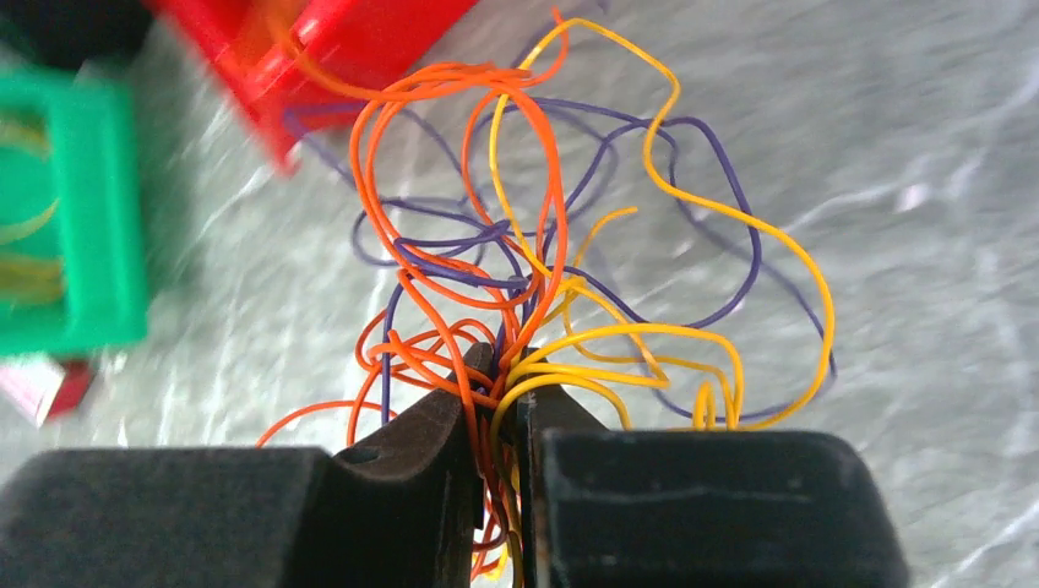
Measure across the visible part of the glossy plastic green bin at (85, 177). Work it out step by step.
True size ~ 12.0 cm
Opposite edges: (74, 81), (74, 353)
Size in the image = 353 - 81 = 272 px
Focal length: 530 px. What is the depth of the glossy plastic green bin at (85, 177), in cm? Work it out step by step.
Depth = focal length * true size / size in the image = 530 * 12.0 / 272 = 23.4 cm
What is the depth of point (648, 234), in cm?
22.5
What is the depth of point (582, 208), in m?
0.229
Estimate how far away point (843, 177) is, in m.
0.205
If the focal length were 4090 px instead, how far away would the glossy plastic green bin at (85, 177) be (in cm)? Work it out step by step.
Depth = focal length * true size / size in the image = 4090 * 12.0 / 272 = 180.4 cm
